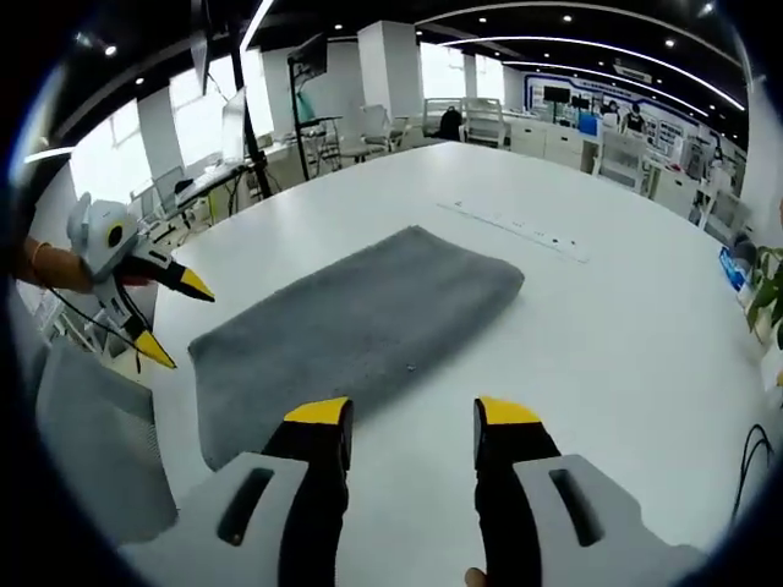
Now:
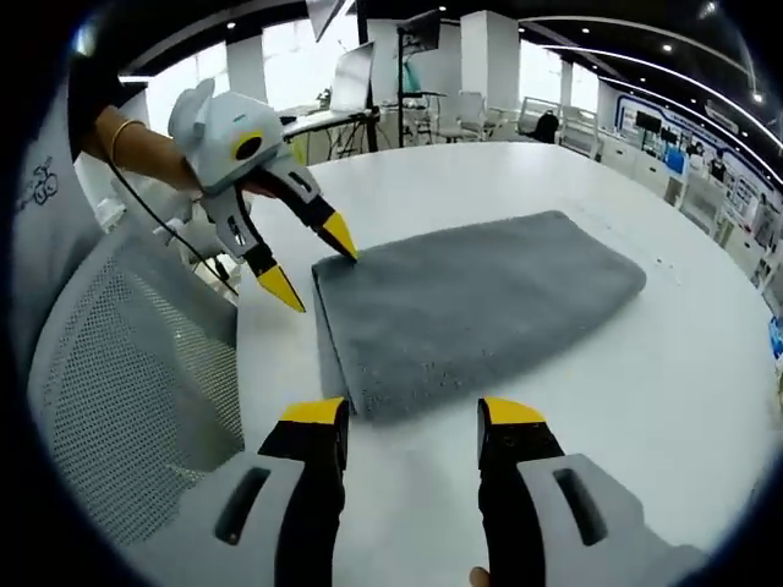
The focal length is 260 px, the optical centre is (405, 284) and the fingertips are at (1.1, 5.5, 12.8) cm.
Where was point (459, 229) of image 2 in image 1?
[314, 274]
